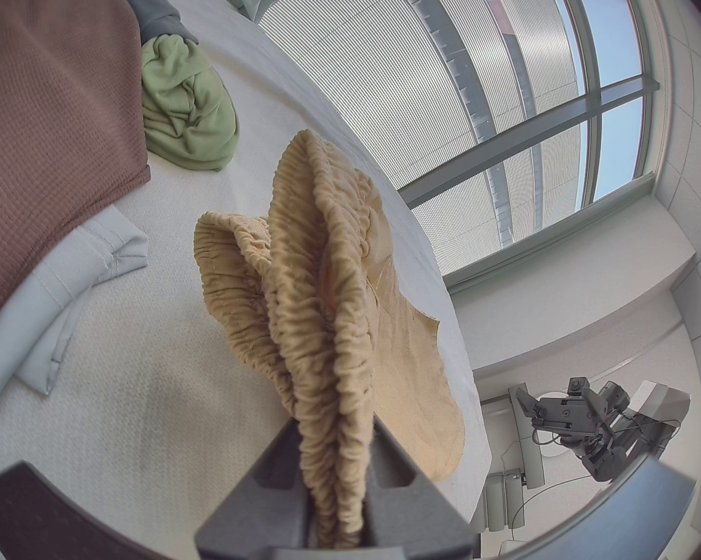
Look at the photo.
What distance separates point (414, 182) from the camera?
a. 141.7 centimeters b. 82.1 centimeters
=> a.
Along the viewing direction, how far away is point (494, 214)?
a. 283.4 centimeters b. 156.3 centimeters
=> b.
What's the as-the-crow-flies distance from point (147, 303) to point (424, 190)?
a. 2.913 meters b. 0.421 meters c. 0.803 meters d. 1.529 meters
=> d.
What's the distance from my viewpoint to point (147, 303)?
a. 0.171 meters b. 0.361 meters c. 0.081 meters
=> c.
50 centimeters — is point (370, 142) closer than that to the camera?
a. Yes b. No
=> b.
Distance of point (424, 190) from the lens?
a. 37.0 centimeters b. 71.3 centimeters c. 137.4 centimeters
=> c.
